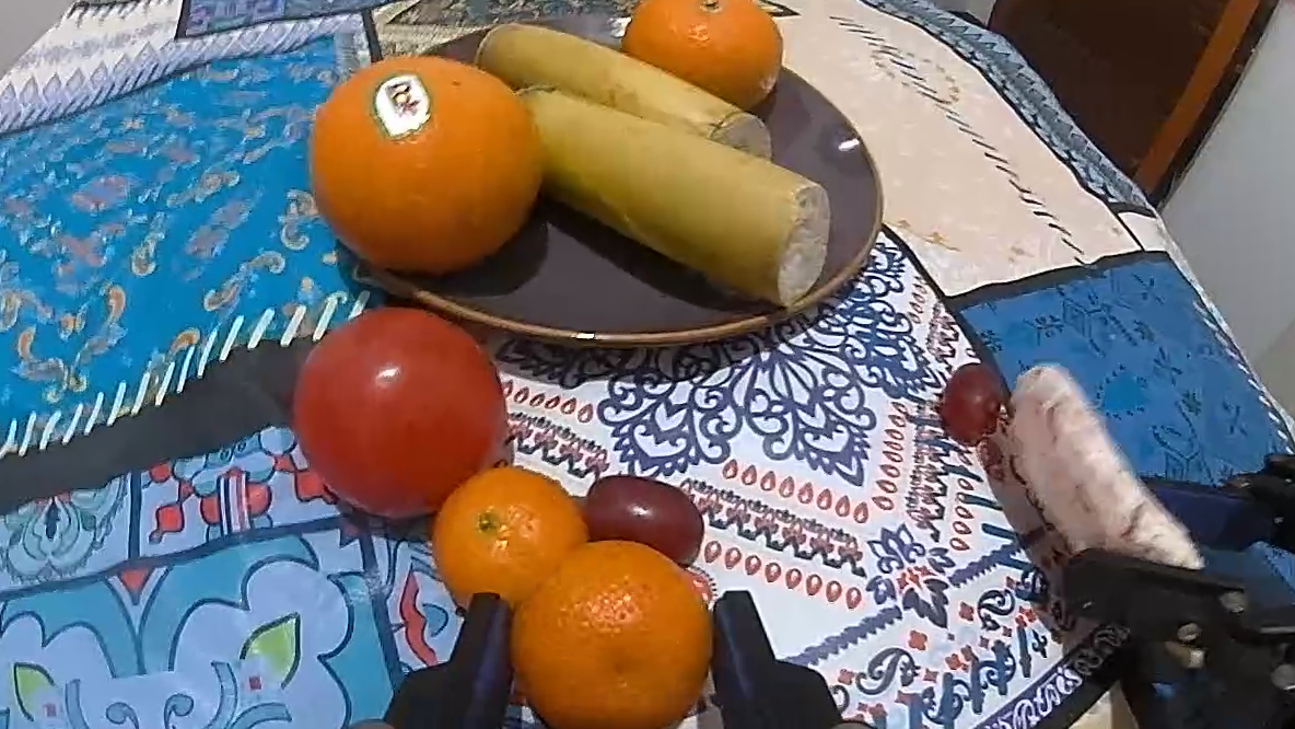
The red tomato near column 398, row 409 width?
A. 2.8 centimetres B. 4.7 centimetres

B.

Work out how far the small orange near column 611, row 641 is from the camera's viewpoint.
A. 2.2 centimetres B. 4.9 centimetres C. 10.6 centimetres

C.

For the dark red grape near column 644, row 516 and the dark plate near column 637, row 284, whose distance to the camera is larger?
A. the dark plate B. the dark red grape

A.

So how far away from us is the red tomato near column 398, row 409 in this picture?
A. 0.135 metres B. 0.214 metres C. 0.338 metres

A.

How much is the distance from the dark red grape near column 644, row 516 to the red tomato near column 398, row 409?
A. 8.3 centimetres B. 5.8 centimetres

B.

